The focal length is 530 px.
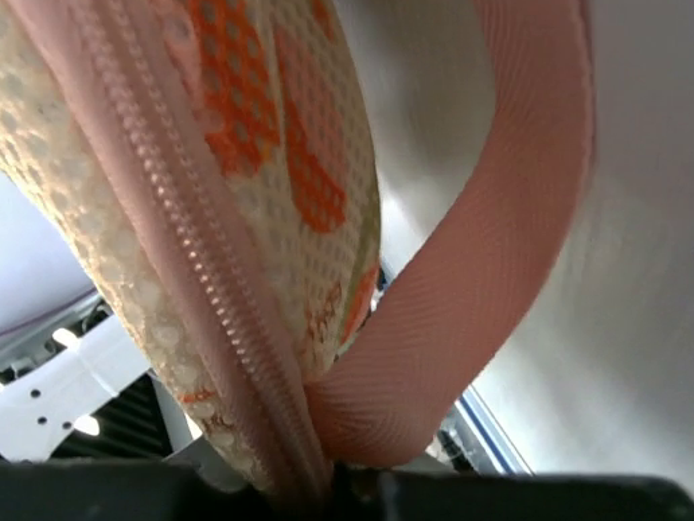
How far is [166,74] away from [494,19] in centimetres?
5.3

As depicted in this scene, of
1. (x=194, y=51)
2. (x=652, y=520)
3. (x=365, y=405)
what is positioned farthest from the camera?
(x=365, y=405)

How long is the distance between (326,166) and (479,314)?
0.036m

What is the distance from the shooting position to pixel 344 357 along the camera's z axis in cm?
8.4

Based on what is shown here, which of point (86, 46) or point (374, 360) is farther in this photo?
point (374, 360)

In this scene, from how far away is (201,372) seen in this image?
0.070 m

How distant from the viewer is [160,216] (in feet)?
0.202

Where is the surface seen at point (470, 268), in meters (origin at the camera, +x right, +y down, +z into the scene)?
(0.021, 0.001, 0.088)

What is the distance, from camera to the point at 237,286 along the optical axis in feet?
0.223

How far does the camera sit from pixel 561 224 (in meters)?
0.089

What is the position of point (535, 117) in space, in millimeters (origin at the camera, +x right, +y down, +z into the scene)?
(30, -22, 86)

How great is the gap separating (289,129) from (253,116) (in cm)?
1.3

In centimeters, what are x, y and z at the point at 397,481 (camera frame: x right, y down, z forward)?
(0.4, 1.5, 3.6)

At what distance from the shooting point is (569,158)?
85 mm

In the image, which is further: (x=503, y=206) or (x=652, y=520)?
(x=503, y=206)

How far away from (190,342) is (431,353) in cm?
3.8

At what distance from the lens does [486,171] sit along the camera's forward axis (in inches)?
3.56

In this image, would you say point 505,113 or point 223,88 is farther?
point 505,113

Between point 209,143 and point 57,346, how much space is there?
102.3 centimetres

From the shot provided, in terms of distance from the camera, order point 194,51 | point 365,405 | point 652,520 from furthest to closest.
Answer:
point 365,405, point 194,51, point 652,520

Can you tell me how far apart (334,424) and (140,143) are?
0.158 feet

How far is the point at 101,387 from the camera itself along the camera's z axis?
0.417 meters

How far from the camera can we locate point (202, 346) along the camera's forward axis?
0.068 metres
